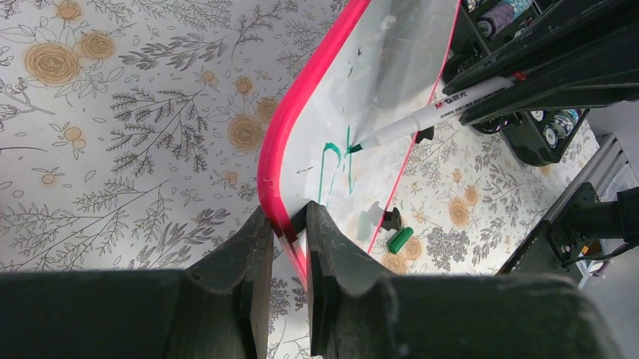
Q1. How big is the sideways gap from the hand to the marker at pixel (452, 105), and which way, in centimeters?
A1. right: 7.4cm

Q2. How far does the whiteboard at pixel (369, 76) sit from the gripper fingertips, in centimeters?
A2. 7.6cm

